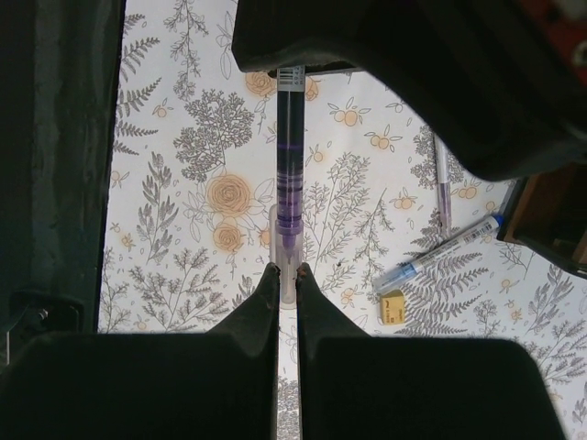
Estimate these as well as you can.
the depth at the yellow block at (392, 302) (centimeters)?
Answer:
35.5 centimeters or so.
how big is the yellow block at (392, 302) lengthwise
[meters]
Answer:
Approximately 0.034 meters.
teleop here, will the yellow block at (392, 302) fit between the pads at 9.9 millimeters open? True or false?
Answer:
false
